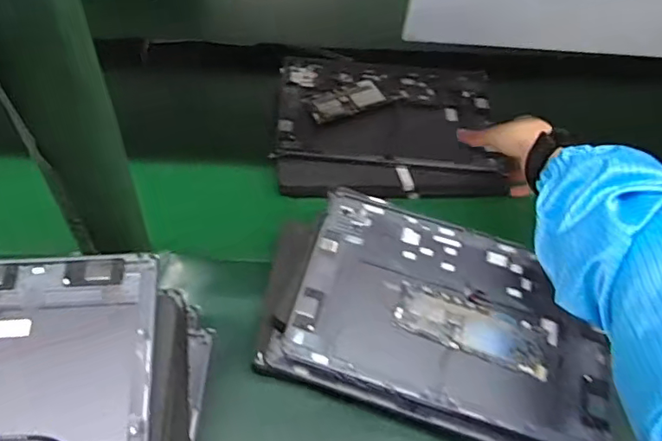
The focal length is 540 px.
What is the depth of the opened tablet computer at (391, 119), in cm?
64.0
